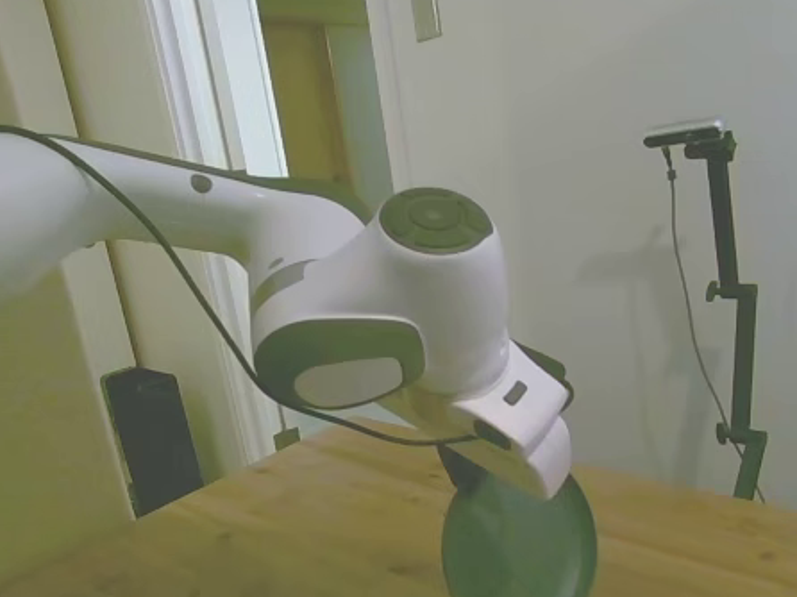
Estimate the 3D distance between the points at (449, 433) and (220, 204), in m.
0.26
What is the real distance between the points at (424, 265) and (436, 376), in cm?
10.4
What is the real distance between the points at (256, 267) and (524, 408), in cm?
21.6
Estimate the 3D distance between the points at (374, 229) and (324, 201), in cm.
9.3
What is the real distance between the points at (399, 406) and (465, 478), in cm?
9.9
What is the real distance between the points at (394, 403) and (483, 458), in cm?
9.8
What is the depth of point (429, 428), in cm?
61.6
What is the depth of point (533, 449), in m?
0.53
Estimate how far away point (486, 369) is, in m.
0.50
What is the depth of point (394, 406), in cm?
63.4
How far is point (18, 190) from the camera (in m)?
0.36
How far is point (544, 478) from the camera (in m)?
0.54
